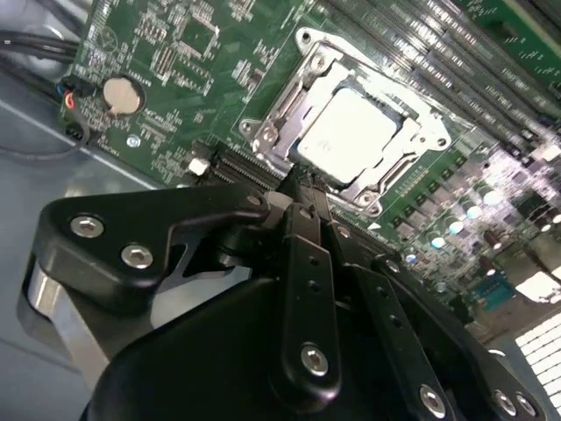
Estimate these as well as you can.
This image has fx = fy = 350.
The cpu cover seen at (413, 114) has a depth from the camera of 18 cm.
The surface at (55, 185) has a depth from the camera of 17 cm.
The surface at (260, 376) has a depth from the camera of 6 cm.
